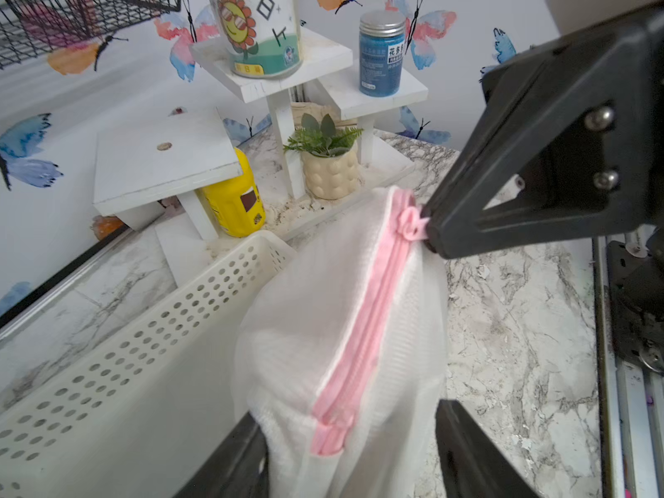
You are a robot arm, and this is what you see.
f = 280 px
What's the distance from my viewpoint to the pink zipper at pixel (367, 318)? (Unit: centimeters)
Estimated at 8.5 centimeters.

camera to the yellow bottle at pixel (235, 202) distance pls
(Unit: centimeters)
Estimated at 41.1 centimeters.

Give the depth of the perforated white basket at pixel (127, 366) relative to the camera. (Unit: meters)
The camera is 0.324 meters from the perforated white basket at pixel (127, 366).

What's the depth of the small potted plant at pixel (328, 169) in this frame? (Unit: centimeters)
That's 46.0 centimeters.

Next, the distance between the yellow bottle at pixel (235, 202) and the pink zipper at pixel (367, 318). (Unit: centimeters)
It comes to 36.7 centimeters.

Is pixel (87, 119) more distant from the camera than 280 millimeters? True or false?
True.

